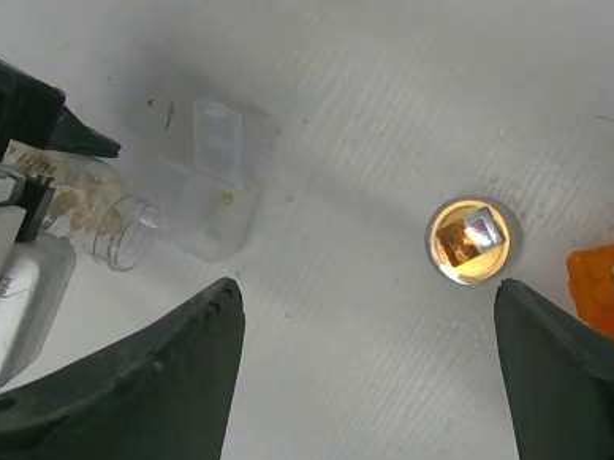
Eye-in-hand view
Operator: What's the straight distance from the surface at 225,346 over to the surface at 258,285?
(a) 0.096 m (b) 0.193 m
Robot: b
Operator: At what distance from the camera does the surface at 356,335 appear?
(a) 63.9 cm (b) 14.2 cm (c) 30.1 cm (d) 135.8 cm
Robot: c
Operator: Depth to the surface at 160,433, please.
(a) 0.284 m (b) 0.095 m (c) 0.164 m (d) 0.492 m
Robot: b
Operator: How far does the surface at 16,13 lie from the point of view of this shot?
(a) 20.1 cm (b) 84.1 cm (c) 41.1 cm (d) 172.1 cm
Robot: c
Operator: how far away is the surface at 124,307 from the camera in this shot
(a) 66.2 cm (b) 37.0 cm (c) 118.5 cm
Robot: b
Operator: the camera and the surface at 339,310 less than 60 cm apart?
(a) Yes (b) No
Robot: a
